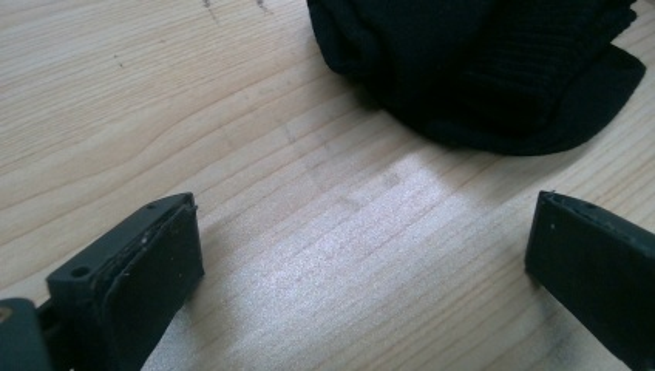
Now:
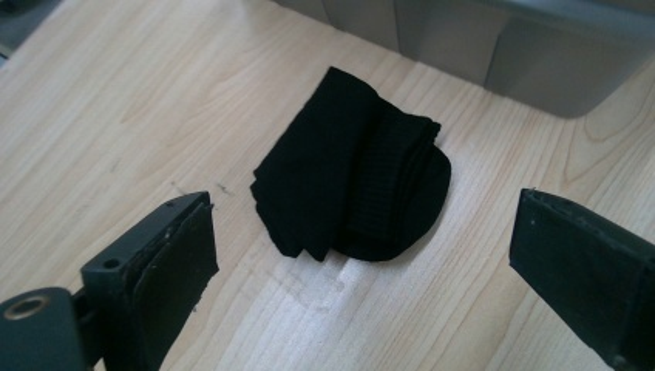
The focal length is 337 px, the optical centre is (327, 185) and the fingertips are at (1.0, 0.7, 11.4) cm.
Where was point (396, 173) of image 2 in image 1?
[577, 21]
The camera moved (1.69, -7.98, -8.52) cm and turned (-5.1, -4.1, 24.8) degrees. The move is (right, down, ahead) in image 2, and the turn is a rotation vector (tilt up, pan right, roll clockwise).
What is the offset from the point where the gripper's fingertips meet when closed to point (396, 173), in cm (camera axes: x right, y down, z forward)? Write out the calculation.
Same point in image 1: (577, 21)
Lens distortion: small
With the camera's turn undone = (577, 21) rotated by (5.1, 4.1, -24.8) degrees = (522, -135)
Parallax in y = -135 − 173 = -308 px
Pixels from centre = -135 − 185 = -320 px
Depth = (focal length × move down − pixels from centre × move ahead) ÷ parallax = (337 × (-7.98) − (-320) × (-8.52)) ÷ (-308) = (-2689.26 − 2726.4) ÷ (-308) = -5415.66 ÷ (-308) = 17.6 cm
Right of the camera = (x − centre x) × depth ÷ focal length = (396 − 327) × 17.6 ÷ 337 = 3.6 cm
Down from the camera = (y − centre y) × depth ÷ focal length = (173 − 185) × 17.6 ÷ 337 = -0.6 cm
Offset = (right, down, depth) − fingertips = (3.6, -0.6, 17.6) − (1.0, 0.7, 11.4) = (2.6, -1.3, 6.2) cm
Is that point where the fingertips would close? no
